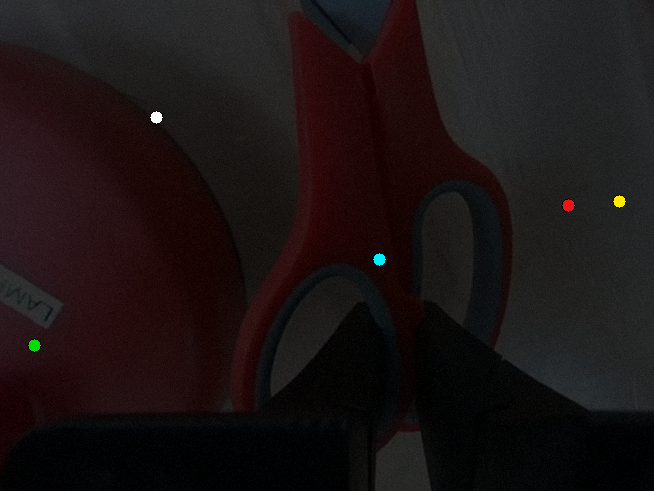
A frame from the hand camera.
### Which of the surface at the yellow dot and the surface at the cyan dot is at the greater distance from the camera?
the surface at the yellow dot

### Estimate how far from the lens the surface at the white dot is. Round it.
12 centimetres

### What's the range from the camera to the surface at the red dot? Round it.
12 centimetres

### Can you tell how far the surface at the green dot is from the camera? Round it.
11 centimetres

